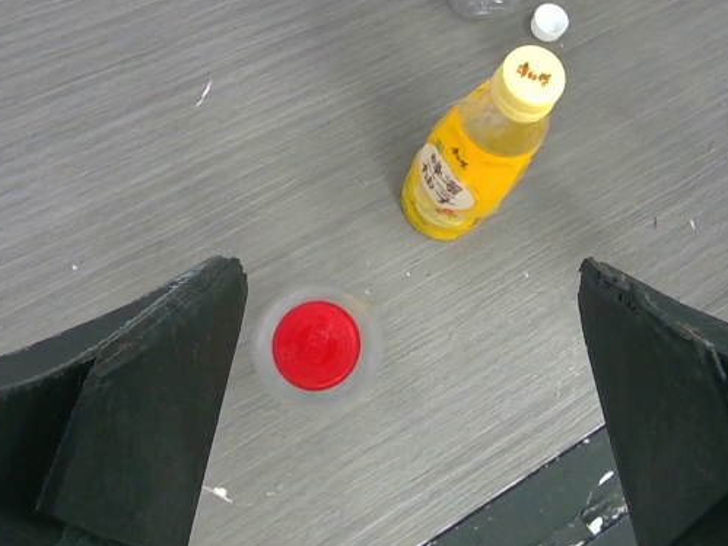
To be horizontally centred in the wrist-camera photo, does the yellow bottle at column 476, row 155 need to move right or left?
Left
Hey, the place where the white cap at column 550, row 21 is: how would the yellow bottle at column 476, row 155 have to move to get there, in the camera's left/right, up/down and forward/back? I need it in centimeters.
8.5 cm right; 13.6 cm up; 20.7 cm forward
Could you work out how the white cap at column 550, row 21 must move to reach the red cap at column 317, row 337, in terms of the camera's left/right, up/down and forward/back? I need it in centimeters.
18.1 cm left; 24.8 cm down; 13.6 cm back
